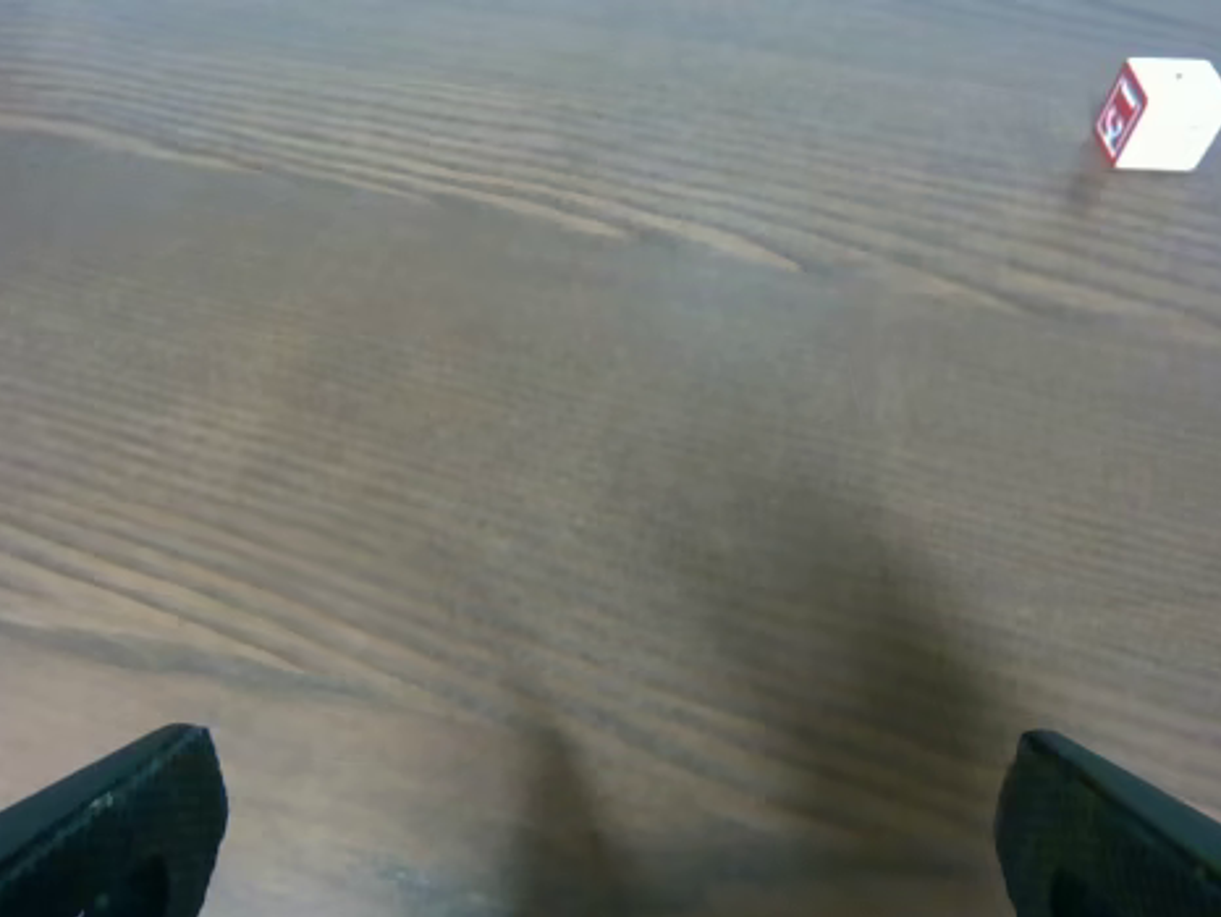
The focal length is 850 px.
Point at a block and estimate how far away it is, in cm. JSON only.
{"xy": [1164, 108], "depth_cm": 30.5}
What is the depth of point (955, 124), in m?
0.344
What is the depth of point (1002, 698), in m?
0.206
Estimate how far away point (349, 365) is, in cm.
27.0
